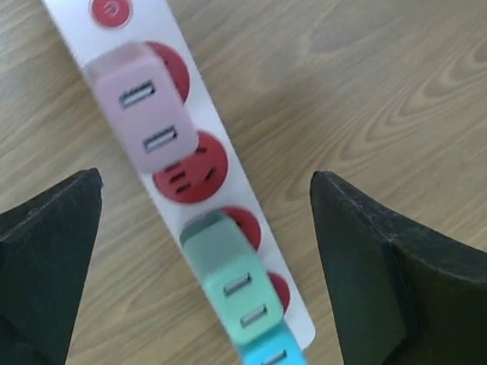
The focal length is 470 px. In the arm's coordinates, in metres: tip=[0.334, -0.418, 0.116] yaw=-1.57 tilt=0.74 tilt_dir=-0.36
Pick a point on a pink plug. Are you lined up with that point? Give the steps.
Pink plug: pixel (129, 79)
Spot straight below the gripper: (190, 162)
Gap right in the image: about -0.021 m
Gap up in the image: about 0.031 m
Image right, in the arm's axes = (cos(yaw), sin(yaw)) = (cos(-1.57), sin(-1.57)) = (0.001, -1.000)
Image up, in the arm's axes = (-sin(yaw), cos(yaw)) = (1.000, 0.001)
Move = gap right * image right + gap up * image up = -0.021 * (0.001, -1.000) + 0.031 * (1.000, 0.001) = (0.031, 0.021) m
New position = tip + move = (0.334, -0.418) + (0.031, 0.021) = (0.365, -0.397) m
Length of the move = sqrt(0.031^2 + 0.021^2) = 0.037 m
Lined up (within 0.02 m)? 0.037 >= 0.02, so no
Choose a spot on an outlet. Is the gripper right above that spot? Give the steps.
Outlet: pixel (192, 180)
Spot straight below the gripper: (190, 162)
Gap right in the image: about 0.011 m
Gap up in the image: about -0.023 m
Image right, in the arm's axes = (cos(yaw), sin(yaw)) = (cos(-1.57), sin(-1.57)) = (0.001, -1.000)
Image up, in the arm's axes = (-sin(yaw), cos(yaw)) = (1.000, 0.001)
Move = gap right * image right + gap up * image up = 0.011 * (0.001, -1.000) + (-0.023) * (1.000, 0.001) = (-0.023, -0.011) m
New position = tip + move = (0.334, -0.418) + (-0.023, -0.011) = (0.311, -0.429) m
Length of the move = sqrt((-0.023)^2 + (-0.011)^2) = 0.025 m
Lined up (within 0.02 m)? 0.025 >= 0.02, so no
